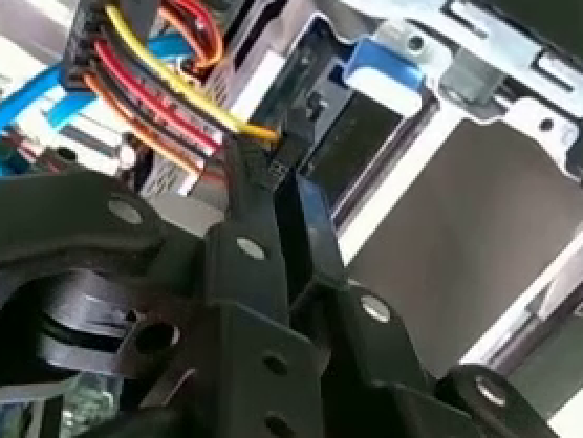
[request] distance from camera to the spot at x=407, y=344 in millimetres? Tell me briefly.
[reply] Roughly 128 millimeters.
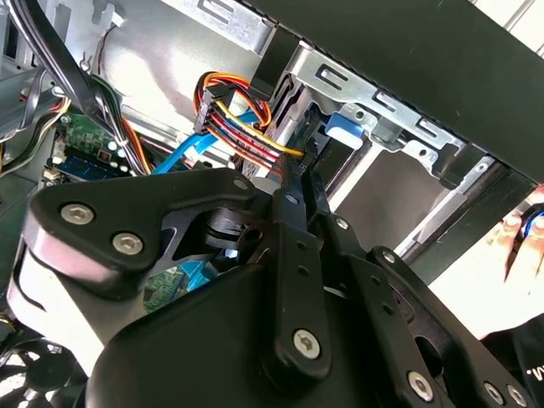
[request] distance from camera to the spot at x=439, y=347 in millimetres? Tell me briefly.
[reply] Roughly 97 millimeters.
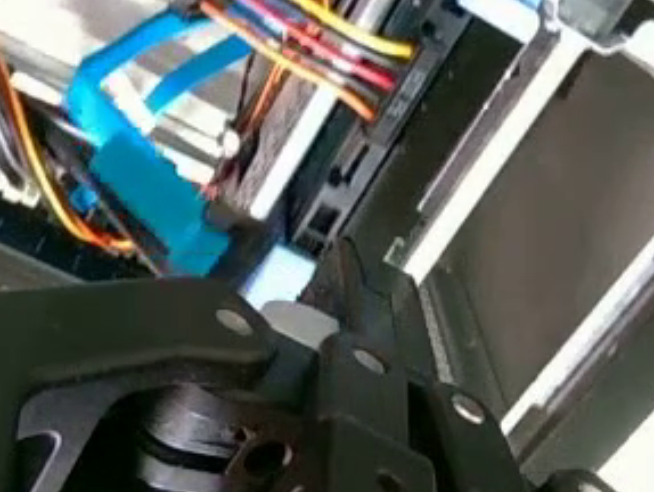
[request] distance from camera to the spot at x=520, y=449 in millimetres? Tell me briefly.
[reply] Roughly 221 millimeters.
